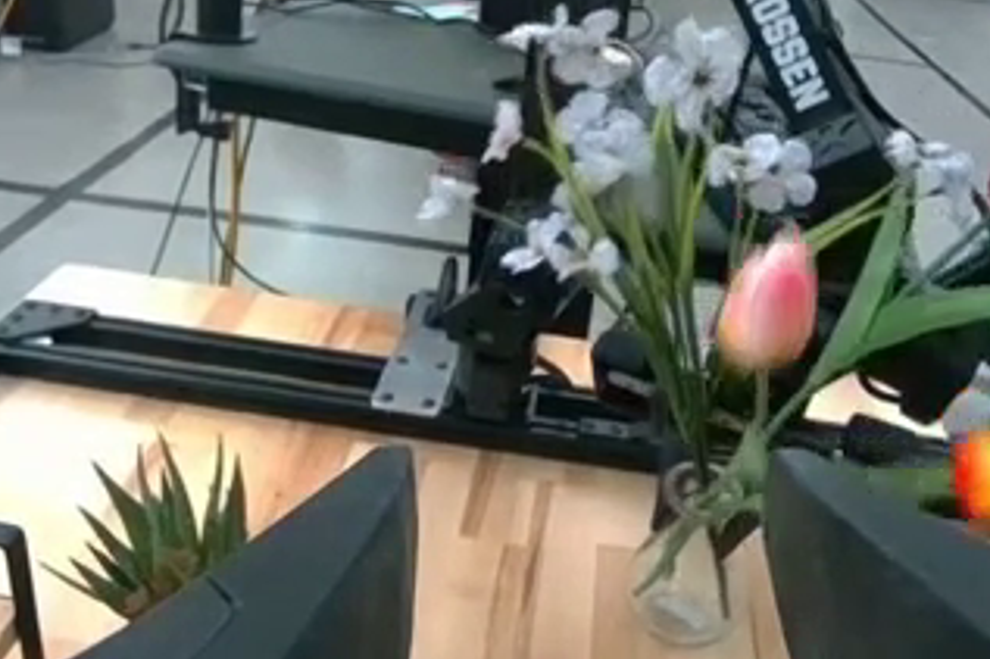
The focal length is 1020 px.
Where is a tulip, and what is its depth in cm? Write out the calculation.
Pixel: (776, 285)
Edge pixels: (726, 301), (816, 301)
Apparent span = 816 − 726 = 90 px
Physical span ≈ 4.1 cm
Depth = focal length × physical span ÷ apparent span = 1020 × 4.1 ÷ 90 = 46.5 cm
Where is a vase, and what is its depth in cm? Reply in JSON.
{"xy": [676, 591], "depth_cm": 62.6}
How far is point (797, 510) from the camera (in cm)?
9.6
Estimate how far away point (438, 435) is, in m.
0.744
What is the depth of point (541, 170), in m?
0.650
